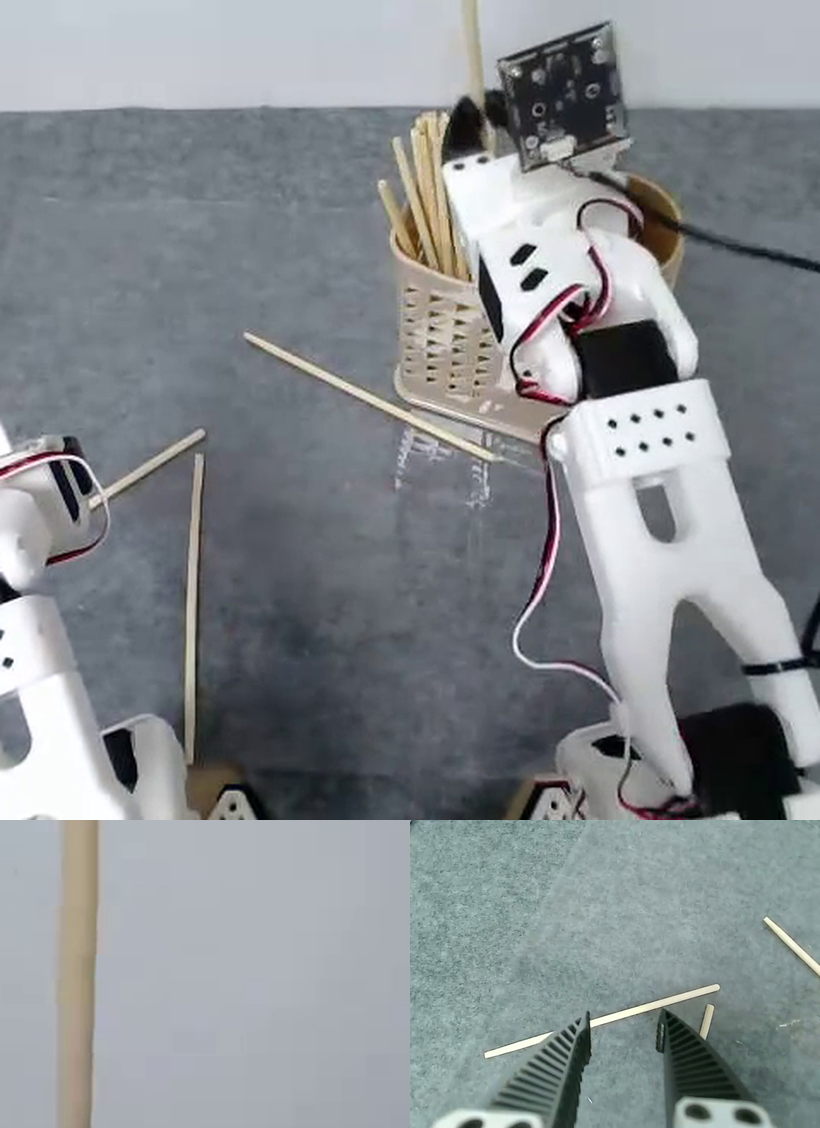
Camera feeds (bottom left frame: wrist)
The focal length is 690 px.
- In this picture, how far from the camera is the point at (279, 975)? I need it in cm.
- Depth: 35.3 cm.
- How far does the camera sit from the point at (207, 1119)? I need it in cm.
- Roughly 40.0 cm from the viewpoint.
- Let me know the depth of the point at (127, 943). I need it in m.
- 0.359 m.
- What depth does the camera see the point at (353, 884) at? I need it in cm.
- That's 32.8 cm.
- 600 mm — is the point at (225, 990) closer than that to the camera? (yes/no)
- yes
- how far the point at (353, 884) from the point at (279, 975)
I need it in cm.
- ~5.5 cm
